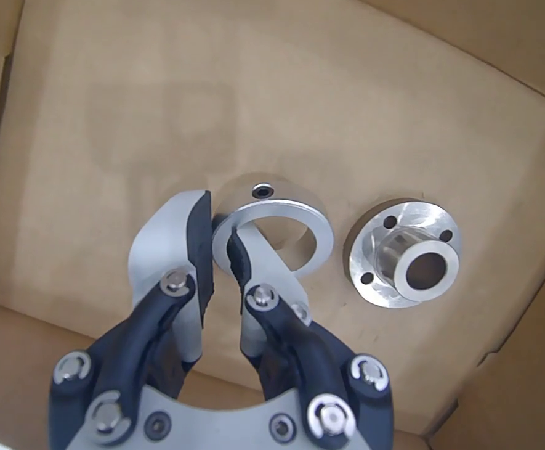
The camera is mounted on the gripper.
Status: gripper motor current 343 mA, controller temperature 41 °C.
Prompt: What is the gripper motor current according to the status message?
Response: 343 mA

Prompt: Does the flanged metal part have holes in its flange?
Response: Yes, it does

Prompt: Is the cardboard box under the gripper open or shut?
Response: It is open

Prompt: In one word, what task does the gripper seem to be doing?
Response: Grasping

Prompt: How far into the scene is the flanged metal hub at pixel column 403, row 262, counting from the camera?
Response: Maybe 5.4 inches.

